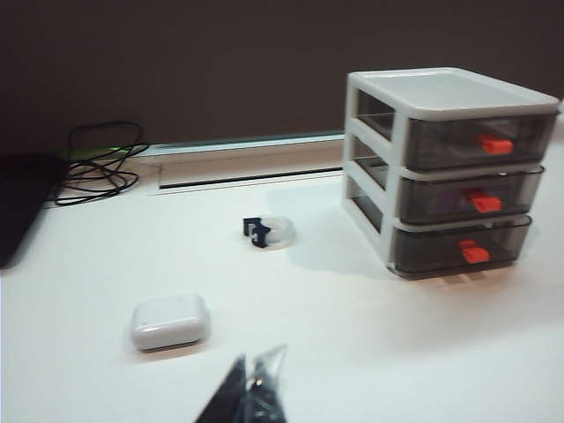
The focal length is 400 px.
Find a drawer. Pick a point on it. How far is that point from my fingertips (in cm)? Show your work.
Where the fingertips would meet: at (250, 372), depth ≈ 9.5 cm
Drawer: at (436, 201), depth ≈ 33.3 cm
Ahead = object depth − fingertip depth = 33.3 − 9.5 = 23.8 cm
Right of the fingertips ≈ 13.1 cm
Down from the fingertips ≈ -4.7 cm
Distance = √(ahead² + right² + down²) = √(23.8² + 13.1² + (-4.7)²) = 27.6 cm
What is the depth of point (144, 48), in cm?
58.1
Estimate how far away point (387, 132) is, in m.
0.360
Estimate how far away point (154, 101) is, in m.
0.623
